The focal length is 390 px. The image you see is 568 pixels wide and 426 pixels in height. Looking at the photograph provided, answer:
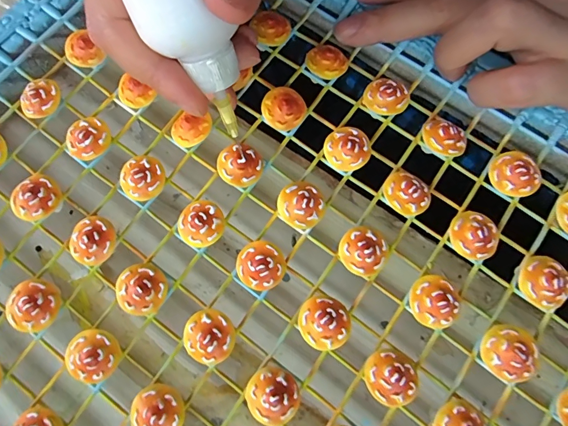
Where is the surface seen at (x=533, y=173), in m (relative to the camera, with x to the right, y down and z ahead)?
(0.103, -0.017, 0.173)

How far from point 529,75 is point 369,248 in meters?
0.089

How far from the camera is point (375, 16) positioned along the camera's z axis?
0.180 meters

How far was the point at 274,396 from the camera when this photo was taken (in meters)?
0.148

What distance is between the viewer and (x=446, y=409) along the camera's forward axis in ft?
0.510

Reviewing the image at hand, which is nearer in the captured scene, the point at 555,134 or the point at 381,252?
the point at 381,252

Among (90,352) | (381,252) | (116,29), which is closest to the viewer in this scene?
(116,29)

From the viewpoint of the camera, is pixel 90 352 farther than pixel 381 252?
No

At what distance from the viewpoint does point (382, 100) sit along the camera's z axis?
0.178 metres

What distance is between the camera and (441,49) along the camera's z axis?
0.168m

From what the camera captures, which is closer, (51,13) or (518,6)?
(518,6)

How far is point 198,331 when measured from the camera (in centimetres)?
15.1

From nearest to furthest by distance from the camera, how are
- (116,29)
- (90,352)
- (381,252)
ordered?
(116,29) → (90,352) → (381,252)

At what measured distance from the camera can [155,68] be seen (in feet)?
0.408

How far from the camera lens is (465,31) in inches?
6.14

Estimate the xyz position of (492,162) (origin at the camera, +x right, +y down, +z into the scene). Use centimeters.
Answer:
(9.1, -2.3, 18.0)

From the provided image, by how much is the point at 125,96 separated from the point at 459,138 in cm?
15.1

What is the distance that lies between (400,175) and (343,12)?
89mm

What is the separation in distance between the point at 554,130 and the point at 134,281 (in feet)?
0.639

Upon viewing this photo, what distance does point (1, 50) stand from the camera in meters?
0.173

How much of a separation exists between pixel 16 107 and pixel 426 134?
0.188 meters

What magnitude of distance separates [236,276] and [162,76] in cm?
8.5

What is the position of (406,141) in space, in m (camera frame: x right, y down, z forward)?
(0.055, -0.033, 0.182)
